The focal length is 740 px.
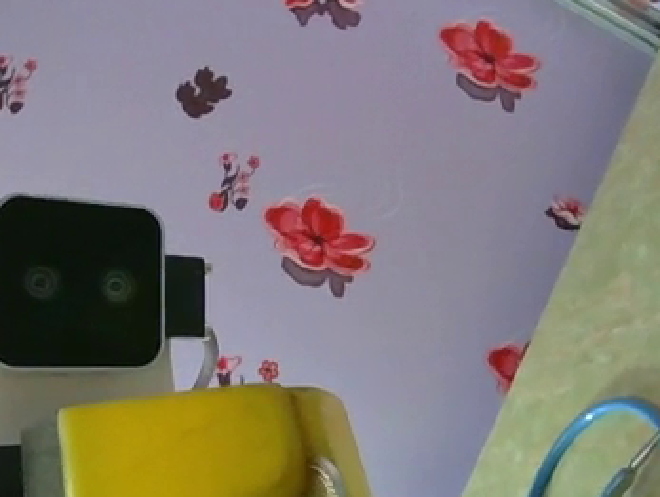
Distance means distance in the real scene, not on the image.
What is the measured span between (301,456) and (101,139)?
2.277 feet

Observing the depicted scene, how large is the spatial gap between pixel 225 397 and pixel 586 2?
0.830 meters

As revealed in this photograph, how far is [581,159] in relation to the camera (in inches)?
32.32

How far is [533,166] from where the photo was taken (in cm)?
81.2

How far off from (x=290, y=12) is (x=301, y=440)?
2.439 feet

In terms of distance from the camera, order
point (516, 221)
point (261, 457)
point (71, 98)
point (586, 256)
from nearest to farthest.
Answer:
point (261, 457) < point (586, 256) < point (71, 98) < point (516, 221)

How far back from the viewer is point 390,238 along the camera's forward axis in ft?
2.556

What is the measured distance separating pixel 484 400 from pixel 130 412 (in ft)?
2.330

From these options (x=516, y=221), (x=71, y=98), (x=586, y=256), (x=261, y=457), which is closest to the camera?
(x=261, y=457)

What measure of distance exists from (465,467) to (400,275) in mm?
208

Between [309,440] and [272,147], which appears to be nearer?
[309,440]

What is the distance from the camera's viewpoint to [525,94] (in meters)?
0.820

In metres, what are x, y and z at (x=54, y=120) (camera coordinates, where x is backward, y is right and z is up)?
(-0.731, -0.276, 0.127)

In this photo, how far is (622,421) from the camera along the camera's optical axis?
502 millimetres

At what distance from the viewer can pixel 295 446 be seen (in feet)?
0.314

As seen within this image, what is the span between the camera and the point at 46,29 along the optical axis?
0.738 meters

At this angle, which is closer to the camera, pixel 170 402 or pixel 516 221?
pixel 170 402

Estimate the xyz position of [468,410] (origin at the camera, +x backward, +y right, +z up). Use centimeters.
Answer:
(-77.0, 14.3, -16.7)

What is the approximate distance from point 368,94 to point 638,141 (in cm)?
27.2

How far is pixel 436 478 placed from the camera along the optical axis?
755mm

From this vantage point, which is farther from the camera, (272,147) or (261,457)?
(272,147)

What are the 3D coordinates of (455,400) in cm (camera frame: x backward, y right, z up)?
(-76.9, 12.9, -15.7)

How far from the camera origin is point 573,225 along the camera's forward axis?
2.662ft
